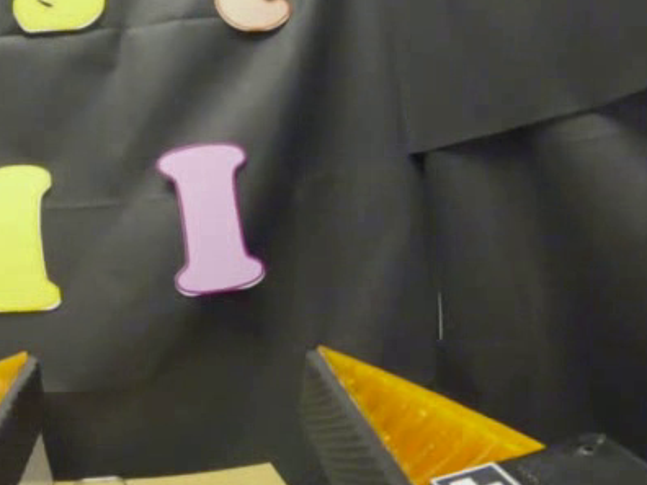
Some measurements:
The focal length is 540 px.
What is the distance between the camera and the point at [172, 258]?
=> 90.0cm.
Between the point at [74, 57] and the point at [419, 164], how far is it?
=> 74.4cm.
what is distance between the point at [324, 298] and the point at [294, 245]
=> 13.3cm.
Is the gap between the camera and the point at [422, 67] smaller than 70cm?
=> No.
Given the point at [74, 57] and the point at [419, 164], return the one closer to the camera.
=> The point at [74, 57].
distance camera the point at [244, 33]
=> 96.9cm.
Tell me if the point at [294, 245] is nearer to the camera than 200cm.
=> Yes.
